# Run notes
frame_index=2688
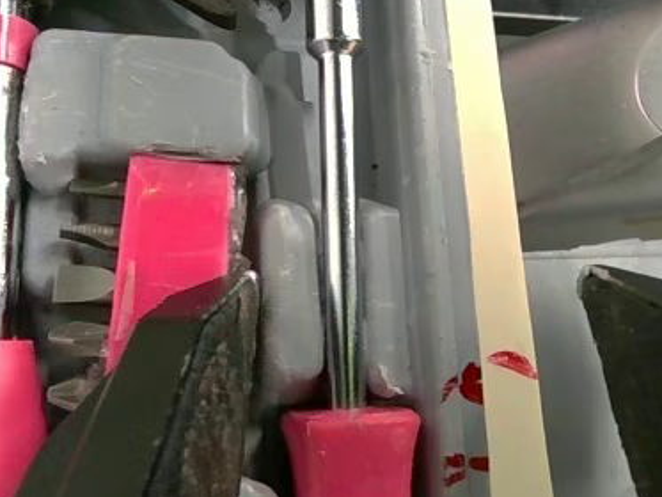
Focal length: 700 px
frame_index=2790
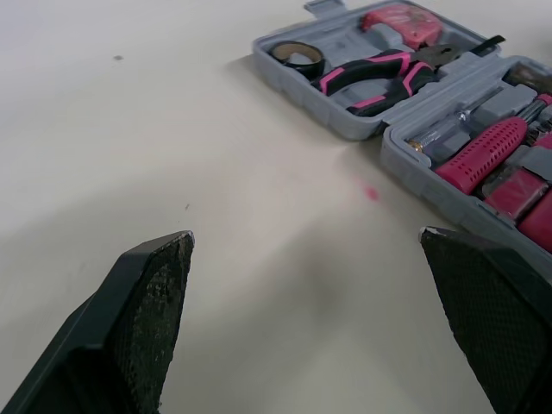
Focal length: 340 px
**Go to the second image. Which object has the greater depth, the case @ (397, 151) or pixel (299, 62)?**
pixel (299, 62)

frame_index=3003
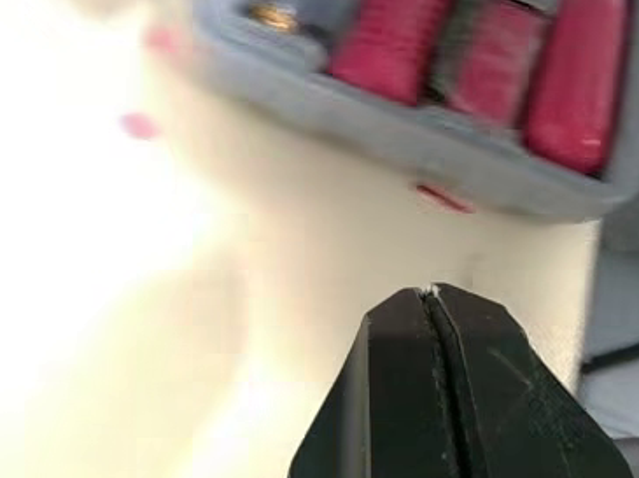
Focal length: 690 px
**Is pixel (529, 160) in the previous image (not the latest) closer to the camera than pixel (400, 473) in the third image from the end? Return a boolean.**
false

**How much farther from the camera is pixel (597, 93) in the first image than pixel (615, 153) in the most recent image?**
8.6 centimeters

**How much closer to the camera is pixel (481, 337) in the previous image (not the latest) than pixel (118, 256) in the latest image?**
7.4 centimeters

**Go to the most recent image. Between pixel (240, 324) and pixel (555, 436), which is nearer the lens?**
pixel (555, 436)

